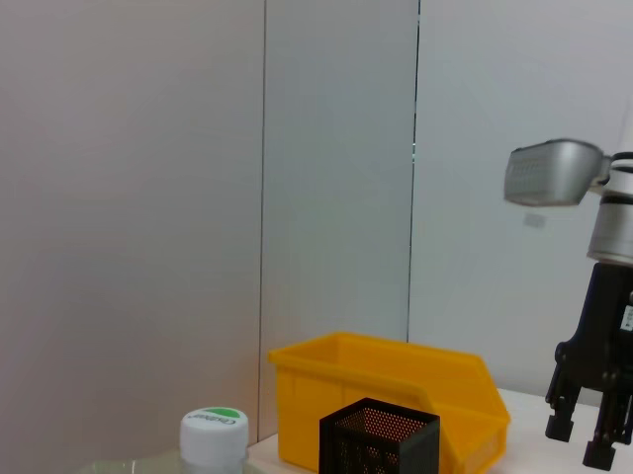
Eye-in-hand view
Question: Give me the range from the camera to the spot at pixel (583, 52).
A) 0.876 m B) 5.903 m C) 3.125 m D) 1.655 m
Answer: A) 0.876 m

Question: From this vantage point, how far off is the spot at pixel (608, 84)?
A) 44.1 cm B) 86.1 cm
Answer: B) 86.1 cm

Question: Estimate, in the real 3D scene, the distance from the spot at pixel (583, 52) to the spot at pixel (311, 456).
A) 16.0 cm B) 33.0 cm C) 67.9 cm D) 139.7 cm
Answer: C) 67.9 cm

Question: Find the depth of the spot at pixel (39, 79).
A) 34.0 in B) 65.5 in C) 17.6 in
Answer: C) 17.6 in

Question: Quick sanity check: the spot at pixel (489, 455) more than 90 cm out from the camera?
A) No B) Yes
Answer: A) No

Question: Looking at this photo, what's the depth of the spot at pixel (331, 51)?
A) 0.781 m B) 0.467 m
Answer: A) 0.781 m

